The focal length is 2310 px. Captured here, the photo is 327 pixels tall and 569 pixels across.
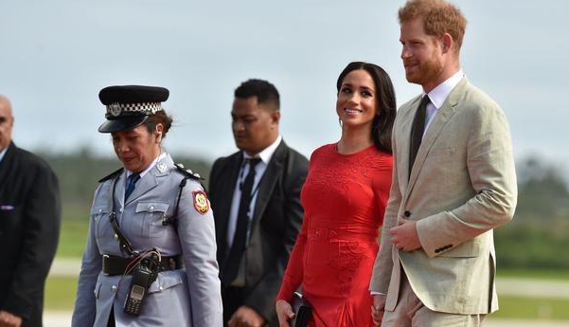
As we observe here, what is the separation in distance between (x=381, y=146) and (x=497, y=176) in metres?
2.26

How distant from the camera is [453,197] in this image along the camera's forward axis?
346 inches

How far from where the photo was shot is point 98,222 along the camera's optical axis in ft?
33.5

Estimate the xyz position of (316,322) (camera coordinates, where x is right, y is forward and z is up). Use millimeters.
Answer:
(147, 10563, -727)

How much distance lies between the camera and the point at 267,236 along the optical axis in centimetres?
1363

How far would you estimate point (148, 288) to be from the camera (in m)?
9.85

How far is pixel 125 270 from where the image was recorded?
995cm

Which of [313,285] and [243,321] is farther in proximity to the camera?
[243,321]

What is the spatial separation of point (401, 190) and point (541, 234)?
61680mm

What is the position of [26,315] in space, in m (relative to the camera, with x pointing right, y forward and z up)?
(-1.65, 14.85, -0.97)

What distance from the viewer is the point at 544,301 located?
45.4 metres

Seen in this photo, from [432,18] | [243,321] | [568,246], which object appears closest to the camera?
[432,18]

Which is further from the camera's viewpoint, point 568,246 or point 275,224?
point 568,246

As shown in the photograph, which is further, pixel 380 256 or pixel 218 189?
pixel 218 189

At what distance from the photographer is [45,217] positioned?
1519cm

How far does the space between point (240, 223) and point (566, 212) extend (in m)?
61.9

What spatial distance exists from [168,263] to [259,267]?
3.48 meters

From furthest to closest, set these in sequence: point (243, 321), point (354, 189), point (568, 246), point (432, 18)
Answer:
1. point (568, 246)
2. point (243, 321)
3. point (354, 189)
4. point (432, 18)

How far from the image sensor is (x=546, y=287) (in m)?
54.6

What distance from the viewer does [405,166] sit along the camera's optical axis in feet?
29.9

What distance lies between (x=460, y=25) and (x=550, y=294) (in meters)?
41.1

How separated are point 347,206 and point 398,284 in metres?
1.53

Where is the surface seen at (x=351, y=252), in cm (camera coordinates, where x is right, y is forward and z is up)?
(31, 1054, -41)
